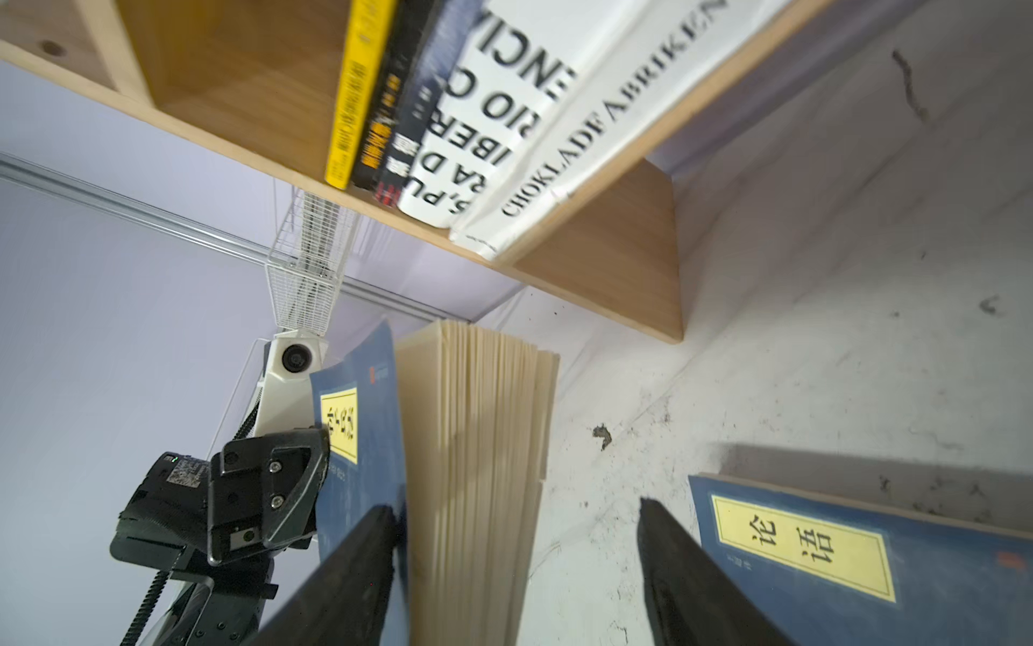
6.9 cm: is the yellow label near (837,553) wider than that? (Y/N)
N.
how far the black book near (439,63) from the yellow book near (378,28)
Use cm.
2.7
